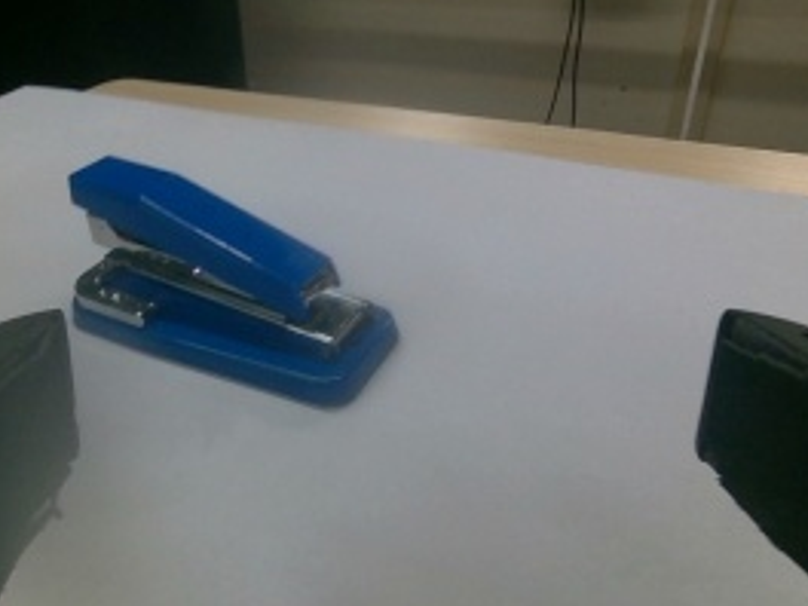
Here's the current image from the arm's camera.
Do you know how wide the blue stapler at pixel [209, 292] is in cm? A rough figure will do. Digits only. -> 6
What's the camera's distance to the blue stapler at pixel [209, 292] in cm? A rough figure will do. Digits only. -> 25
